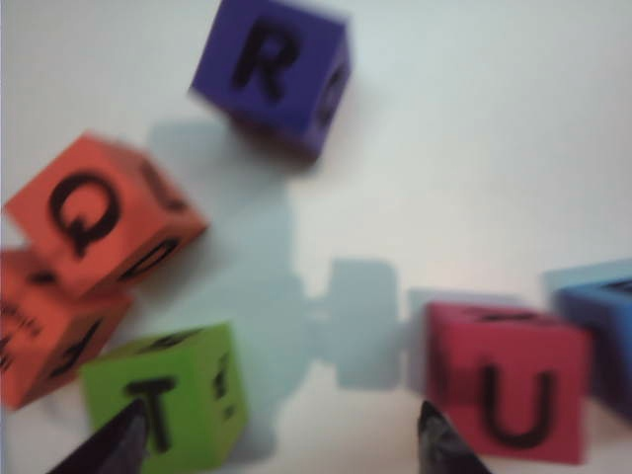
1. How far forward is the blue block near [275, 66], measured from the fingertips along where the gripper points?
5 in
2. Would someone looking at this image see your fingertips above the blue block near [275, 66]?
no
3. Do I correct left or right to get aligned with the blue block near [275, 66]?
left
